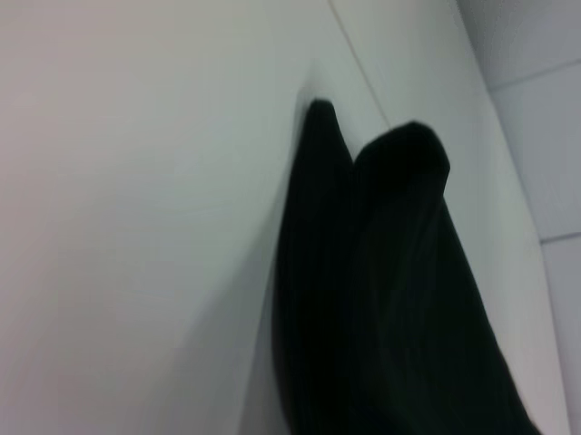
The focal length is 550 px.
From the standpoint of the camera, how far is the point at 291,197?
24.5 centimetres

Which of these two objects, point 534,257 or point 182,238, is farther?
point 534,257

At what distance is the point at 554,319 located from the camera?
3.419 feet

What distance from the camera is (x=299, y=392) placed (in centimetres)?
21.2

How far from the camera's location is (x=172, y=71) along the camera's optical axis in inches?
7.56

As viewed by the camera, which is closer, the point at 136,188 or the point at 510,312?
the point at 136,188

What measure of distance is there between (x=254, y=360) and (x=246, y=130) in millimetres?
92

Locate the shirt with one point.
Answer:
(380, 299)

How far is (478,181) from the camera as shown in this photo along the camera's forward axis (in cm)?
68.7

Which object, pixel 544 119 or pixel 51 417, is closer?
pixel 51 417

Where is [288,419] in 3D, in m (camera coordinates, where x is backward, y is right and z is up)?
(-0.205, 0.001, -0.073)

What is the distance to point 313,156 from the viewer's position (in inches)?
10.50

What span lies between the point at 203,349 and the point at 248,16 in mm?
153

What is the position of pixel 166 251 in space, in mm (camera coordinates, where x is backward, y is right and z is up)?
(-168, -36, -9)

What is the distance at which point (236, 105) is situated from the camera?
225 mm

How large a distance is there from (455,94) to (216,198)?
0.56m

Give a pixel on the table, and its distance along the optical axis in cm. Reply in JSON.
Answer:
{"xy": [137, 227], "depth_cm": 16.0}

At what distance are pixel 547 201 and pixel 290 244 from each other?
3.280 ft

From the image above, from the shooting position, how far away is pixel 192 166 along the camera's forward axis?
0.19 meters
